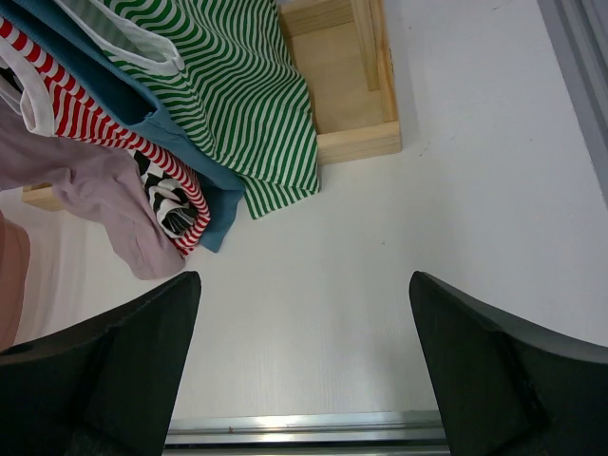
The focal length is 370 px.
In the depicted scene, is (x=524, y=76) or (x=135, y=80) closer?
(x=135, y=80)

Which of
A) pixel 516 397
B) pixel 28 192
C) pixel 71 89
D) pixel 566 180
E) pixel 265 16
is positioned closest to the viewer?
pixel 516 397

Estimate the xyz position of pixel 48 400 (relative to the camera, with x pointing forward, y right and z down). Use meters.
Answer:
(0.064, -0.045, 0.029)

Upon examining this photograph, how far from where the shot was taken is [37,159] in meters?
0.431

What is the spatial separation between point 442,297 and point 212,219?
428 millimetres

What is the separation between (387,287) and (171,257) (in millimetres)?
284

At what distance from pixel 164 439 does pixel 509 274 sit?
393mm

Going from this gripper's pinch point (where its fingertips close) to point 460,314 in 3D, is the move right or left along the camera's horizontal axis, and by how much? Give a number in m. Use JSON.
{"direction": "right", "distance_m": 0.044}

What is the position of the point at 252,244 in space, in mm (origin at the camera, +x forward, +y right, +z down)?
(497, -74, 17)

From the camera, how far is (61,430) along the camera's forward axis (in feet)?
0.221

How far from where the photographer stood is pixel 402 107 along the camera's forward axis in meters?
0.491

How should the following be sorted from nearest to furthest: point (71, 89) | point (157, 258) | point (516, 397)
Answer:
point (516, 397) → point (71, 89) → point (157, 258)

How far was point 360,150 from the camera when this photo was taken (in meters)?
0.465

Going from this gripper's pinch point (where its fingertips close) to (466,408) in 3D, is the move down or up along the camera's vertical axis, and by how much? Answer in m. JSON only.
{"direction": "down", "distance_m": 0.028}

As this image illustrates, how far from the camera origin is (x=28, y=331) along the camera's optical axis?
561 mm

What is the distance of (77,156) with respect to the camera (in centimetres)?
46.6

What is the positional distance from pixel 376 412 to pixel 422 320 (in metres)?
0.318

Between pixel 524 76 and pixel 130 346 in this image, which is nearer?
pixel 130 346

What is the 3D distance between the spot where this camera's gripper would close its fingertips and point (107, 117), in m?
0.247

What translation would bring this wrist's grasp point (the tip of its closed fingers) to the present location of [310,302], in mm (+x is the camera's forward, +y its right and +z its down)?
(306, 5, 67)

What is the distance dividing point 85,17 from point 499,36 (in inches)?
18.76

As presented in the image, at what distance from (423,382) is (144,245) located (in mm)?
380

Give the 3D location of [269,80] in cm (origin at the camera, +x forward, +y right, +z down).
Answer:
(43.0, -4.5, -17.6)

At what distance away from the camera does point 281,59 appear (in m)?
0.485

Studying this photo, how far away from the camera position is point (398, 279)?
1.426 feet

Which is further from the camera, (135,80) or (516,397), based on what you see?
(135,80)

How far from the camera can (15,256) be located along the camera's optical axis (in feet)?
1.673
